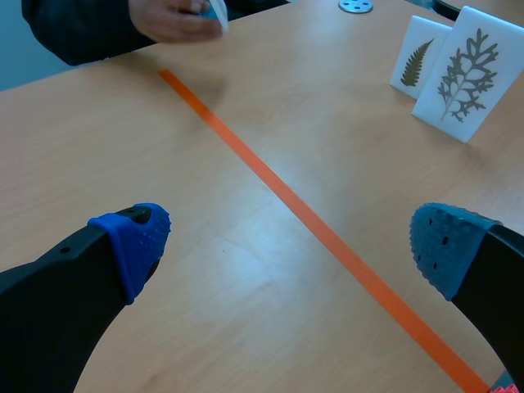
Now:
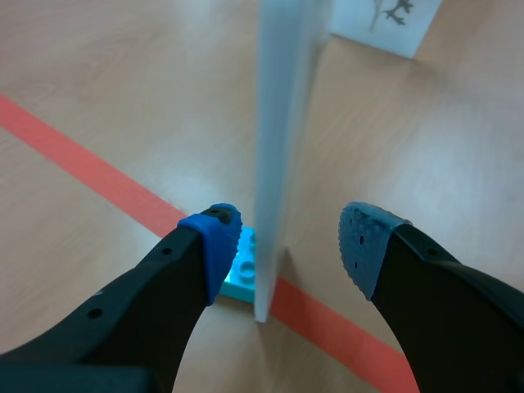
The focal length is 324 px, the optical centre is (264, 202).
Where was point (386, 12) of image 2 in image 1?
[452, 112]
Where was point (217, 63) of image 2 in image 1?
[337, 123]
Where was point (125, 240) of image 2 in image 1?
[274, 206]
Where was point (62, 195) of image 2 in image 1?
[247, 177]
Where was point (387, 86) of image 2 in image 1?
[439, 158]
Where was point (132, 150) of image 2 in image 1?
[283, 163]
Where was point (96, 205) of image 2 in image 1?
[262, 186]
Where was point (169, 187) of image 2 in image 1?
[299, 187]
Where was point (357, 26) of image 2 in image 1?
[432, 115]
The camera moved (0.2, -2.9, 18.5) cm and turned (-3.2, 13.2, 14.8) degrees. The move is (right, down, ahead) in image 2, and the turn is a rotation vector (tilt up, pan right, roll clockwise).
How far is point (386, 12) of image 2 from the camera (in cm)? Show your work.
Same point in image 1: (452, 112)
Lens distortion: small
Without the rotation = (452, 112) rotated by (3.2, -13.2, -14.8) degrees = (338, 68)
Disparity in y = 68 - 12 = 56 px
Pixels from centre = 68 - 202 = -134 px
Depth = (focal length × move down - pixels from centre × move ahead) / disparity = (324 × (-2.9) - (-134) × 18.5) / 56 = (-939.6 - (-2479)) / 56 = 1539.4 / 56 = 27.5 cm
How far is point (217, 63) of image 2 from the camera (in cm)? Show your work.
Same point in image 1: (337, 123)
Lens distortion: small
Without the rotation = (337, 123) rotated by (3.2, -13.2, -14.8) degrees = (238, 99)
Disparity in y = 99 - 63 = 36 px
Pixels from centre = 99 - 202 = -103 px
Depth = (focal length × move down - pixels from centre × move ahead) / disparity = (324 × (-2.9) - (-103) × 18.5) / 36 = (-939.6 - (-1905.5)) / 36 = 965.9 / 36 = 26.8 cm
